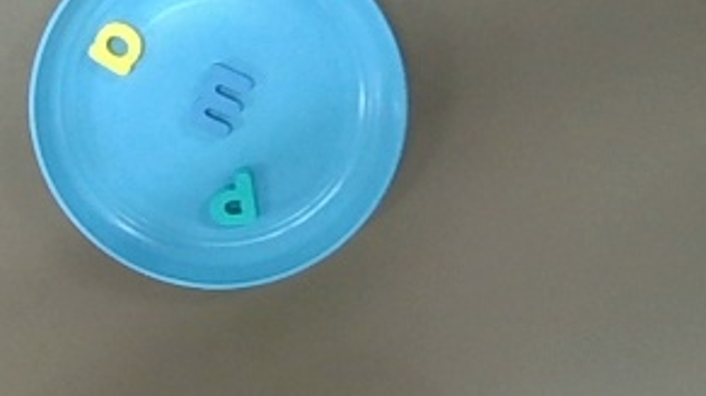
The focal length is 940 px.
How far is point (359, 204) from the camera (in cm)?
51.6
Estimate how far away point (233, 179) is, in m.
0.522
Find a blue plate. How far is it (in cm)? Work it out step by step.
Pixel: (221, 80)
Endpoints: (30, 106), (404, 106)
Apparent size = 404 - 30 = 374 px
True size ≈ 19.7 cm
Distance from the camera = focal length * true size / apparent size = 940 * 19.7 / 374 = 49.5 cm
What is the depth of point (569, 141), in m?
0.534
